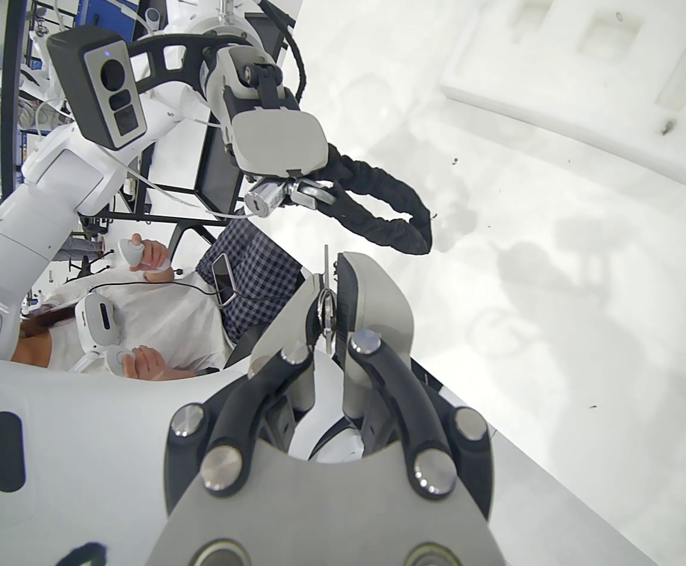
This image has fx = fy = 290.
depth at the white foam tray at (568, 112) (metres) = 0.287
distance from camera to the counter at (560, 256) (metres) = 0.333
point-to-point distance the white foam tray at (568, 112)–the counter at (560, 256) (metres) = 0.161
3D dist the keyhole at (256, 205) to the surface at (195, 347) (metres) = 0.819
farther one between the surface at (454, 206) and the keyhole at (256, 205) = surface at (454, 206)
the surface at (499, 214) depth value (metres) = 0.371
